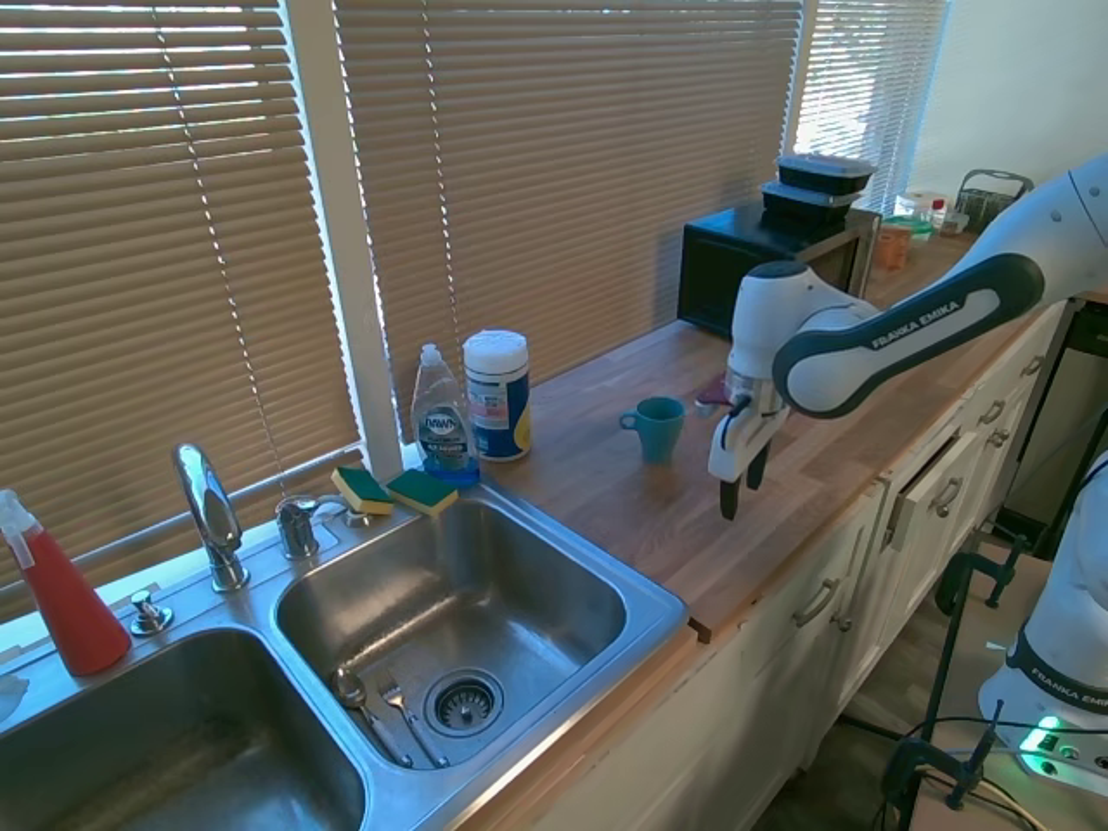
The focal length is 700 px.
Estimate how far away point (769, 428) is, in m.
0.939
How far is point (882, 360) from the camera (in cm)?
69.5
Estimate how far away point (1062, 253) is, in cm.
62.1
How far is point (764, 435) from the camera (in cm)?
92.9
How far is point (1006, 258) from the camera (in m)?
0.628
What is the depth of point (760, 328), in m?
0.820
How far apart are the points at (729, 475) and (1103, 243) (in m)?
0.431
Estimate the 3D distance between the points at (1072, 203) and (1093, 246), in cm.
4.2
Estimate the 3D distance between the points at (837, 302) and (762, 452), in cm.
27.0
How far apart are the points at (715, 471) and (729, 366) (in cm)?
13.5
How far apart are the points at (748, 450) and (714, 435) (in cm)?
6.3
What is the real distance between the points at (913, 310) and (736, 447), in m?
0.260
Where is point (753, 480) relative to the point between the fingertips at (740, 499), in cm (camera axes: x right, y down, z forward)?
2.6, -2.5, 2.2
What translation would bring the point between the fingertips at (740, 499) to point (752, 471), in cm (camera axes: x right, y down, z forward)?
2.2, -3.8, 1.7
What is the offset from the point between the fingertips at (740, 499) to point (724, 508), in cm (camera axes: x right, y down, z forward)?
-3.2, 0.7, -3.9
